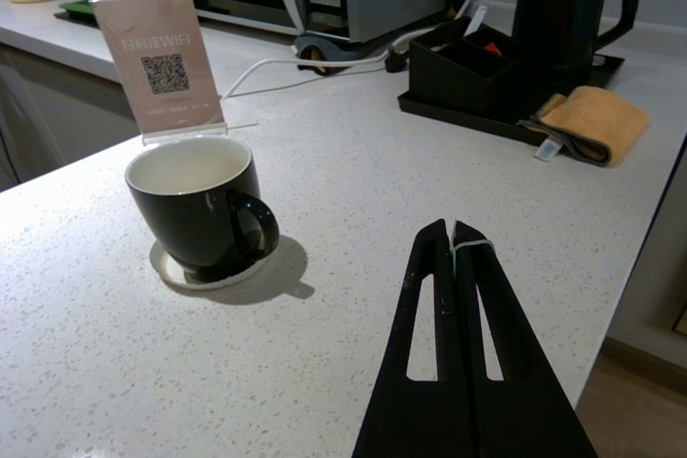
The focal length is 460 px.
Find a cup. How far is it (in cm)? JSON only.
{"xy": [194, 205], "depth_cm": 32.4}
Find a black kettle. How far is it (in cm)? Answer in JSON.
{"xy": [558, 36], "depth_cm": 66.8}
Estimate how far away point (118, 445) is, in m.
0.282
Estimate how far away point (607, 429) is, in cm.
122.6
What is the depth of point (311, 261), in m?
0.411
